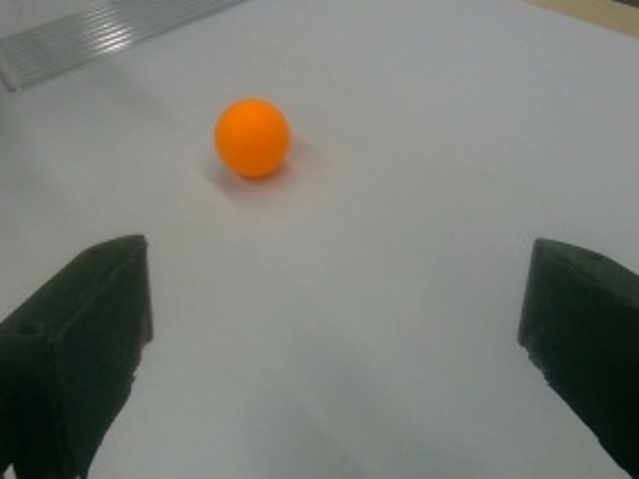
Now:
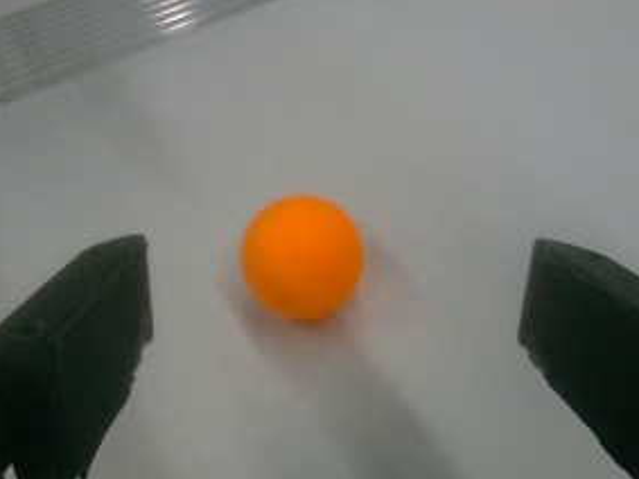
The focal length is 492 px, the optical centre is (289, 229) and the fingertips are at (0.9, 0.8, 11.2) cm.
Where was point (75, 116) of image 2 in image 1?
[83, 92]
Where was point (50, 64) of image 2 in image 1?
[58, 62]
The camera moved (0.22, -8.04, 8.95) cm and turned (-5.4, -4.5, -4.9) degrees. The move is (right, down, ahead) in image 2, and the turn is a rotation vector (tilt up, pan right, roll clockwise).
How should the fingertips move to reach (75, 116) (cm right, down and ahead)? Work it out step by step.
Same point in image 1: (83, 92)
Lens distortion: small
Without the rotation = (83, 92) rotated by (5.4, 4.5, 4.9) degrees = (135, 30)
Shift in y = 30 - 116 = -86 px
Pixels from centre = 30 - 229 = -199 px
Depth = (focal length * move down - pixels from centre * move ahead) / shift = (492 * (-8.04) - (-199) * 8.95) / (-86) = (-3955.68 - (-1781.05)) / (-86) = -2174.63 / (-86) = 25.3 cm
Right of the camera = (x - centre x) * depth / focal length = (75 - 289) * 25.3 / 492 = -11.0 cm
Down from the camera = (y - centre y) * depth / focal length = (116 - 229) * 25.3 / 492 = -5.8 cm
From the fingertips = (right, down, depth) - fingertips = (-11.0, -5.8, 25.3) - (0.9, 0.8, 11.2) = (-11.9, -6.6, 14.1) cm
Between the fingers? no
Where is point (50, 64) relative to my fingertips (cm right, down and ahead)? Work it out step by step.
Same point in image 1: (58, 62)
Lens distortion: small
Without the rotation = (58, 62) rotated by (5.4, 4.5, 4.9) degrees = (113, -3)
Shift in y = -3 - 64 = -67 px
Pixels from centre = -3 - 229 = -232 px
Depth = (focal length * move down - pixels from centre * move ahead) / shift = (492 * (-8.04) - (-232) * 8.95) / (-67) = (-3955.68 - (-2076.4)) / (-67) = -1879.28 / (-67) = 28.0 cm
Right of the camera = (x - centre x) * depth / focal length = (50 - 289) * 28.0 / 492 = -13.6 cm
Down from the camera = (y - centre y) * depth / focal length = (64 - 229) * 28.0 / 492 = -9.4 cm
From the fingertips = (right, down, depth) - fingertips = (-13.6, -9.4, 28.0) - (0.9, 0.8, 11.2) = (-14.5, -10.2, 16.8) cm
Between the fingers? no
